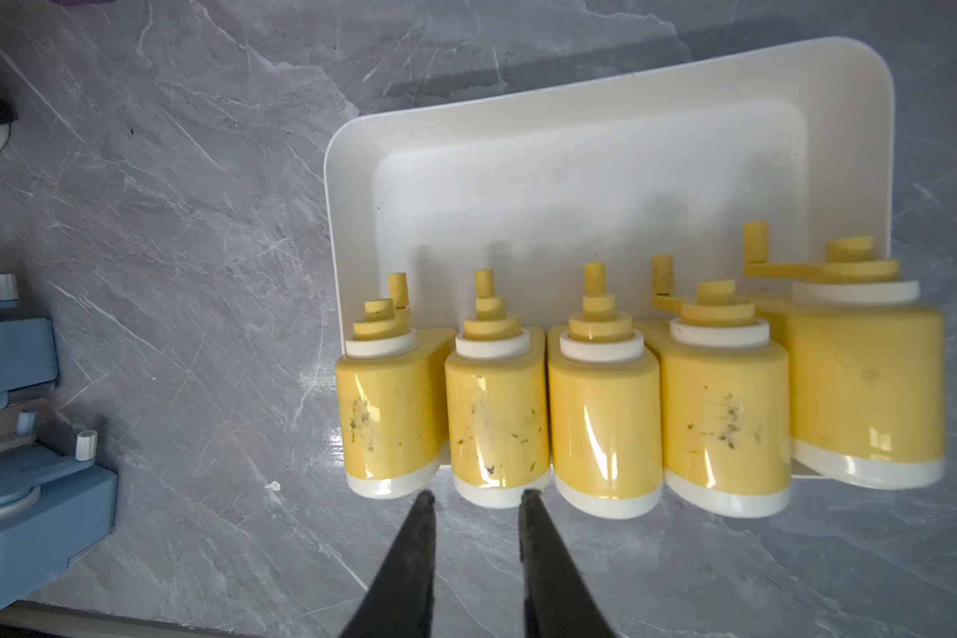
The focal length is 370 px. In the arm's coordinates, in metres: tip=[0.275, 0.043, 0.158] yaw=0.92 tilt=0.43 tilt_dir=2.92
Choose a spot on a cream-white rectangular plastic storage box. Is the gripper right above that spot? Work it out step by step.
Cream-white rectangular plastic storage box: at (590, 107)
Going straight down, the gripper lands at: (508, 418)
Gap right in the picture ≈ 0.036 m
Gap up in the picture ≈ 0.139 m
Picture right, in the arm's axes = (cos(yaw), sin(yaw)) = (cos(0.92), sin(0.92)) = (0.606, 0.796)
Picture up, in the arm's axes = (-sin(yaw), cos(yaw)) = (-0.796, 0.606)
Move = gap right × picture right + gap up × picture up = 0.036 × (0.606, 0.796) + 0.139 × (-0.796, 0.606) = (-0.089, 0.113) m
Goal = tip + move = (0.275, 0.043) + (-0.089, 0.113) = (0.186, 0.156) m
Distance to move = √((-0.089)² + 0.113²) = 0.144 m
Lined up (within 0.02 m)? 0.144 ≥ 0.02, so no
